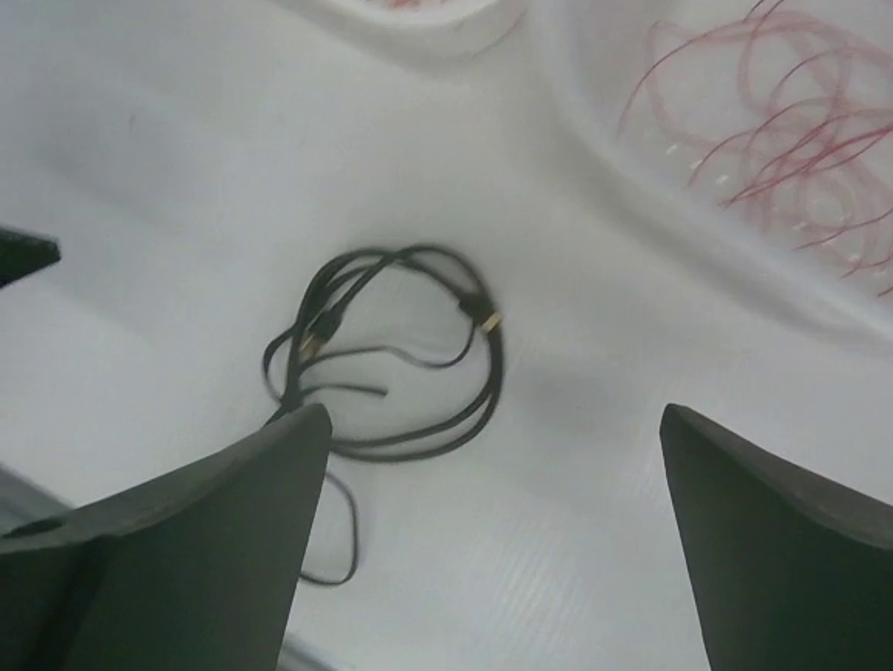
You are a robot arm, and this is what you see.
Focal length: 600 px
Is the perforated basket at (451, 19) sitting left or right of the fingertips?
Left.
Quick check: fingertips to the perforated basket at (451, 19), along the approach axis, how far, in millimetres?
250 mm ahead.
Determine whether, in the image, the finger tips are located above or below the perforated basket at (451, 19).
The finger tips appear below the perforated basket at (451, 19) in the image.
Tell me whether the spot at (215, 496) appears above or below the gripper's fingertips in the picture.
The spot at (215, 496) appears below the gripper's fingertips in the picture.
